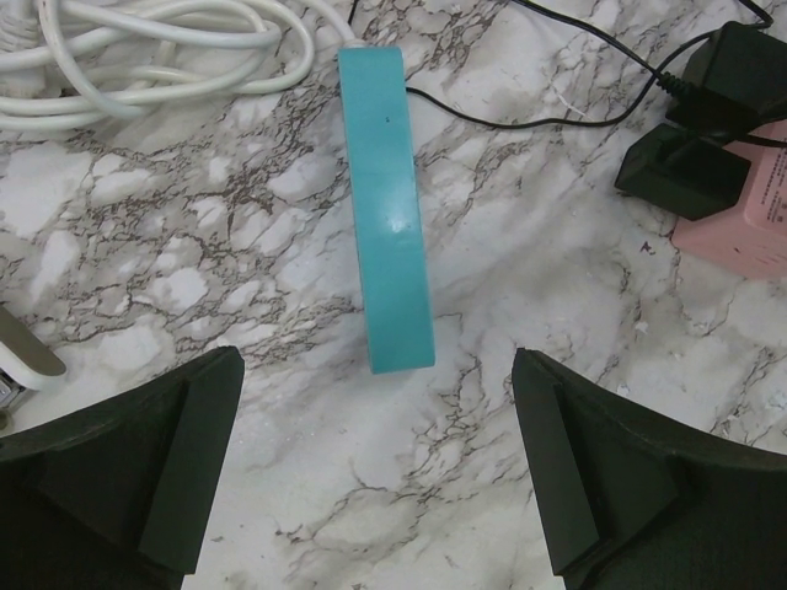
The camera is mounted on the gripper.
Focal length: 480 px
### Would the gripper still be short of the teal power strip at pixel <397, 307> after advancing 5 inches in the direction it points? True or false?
false

